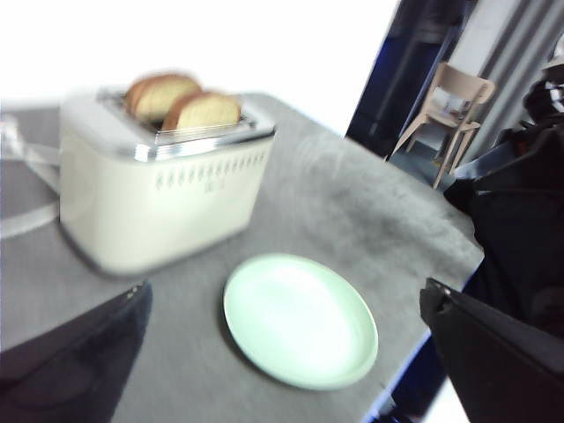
- Side offset from my fingertips to the bread at (x=200, y=109)?
- Left 9.9 cm.
- What's nearer the fingertips, the plate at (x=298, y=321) or the toaster?
- The toaster.
- For alignment with the bread at (x=200, y=109), how much vertical motion in the tool frame does the gripper need?
- Up 2.2 cm.
- How far back from the lens is the bread at (x=200, y=109)?
- 45.0 cm.
